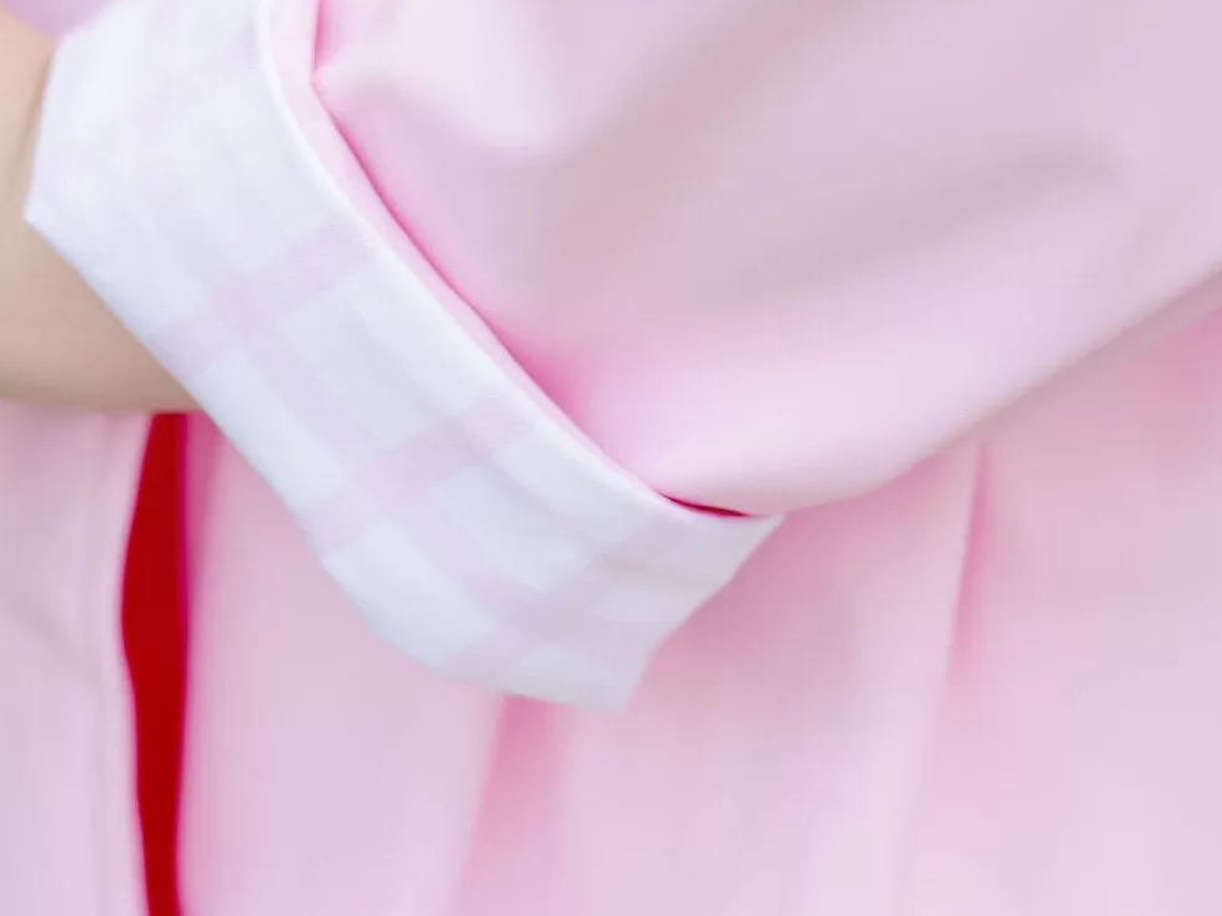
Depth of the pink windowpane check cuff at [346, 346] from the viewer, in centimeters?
about 48.3 cm

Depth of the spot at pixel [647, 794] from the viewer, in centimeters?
about 52.8 cm

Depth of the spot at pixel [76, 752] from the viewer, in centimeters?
about 56.2 cm

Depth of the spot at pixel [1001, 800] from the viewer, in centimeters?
about 51.8 cm

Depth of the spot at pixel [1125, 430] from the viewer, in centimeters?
about 51.0 cm

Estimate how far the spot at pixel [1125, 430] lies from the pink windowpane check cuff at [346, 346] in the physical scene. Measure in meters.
about 0.104 m

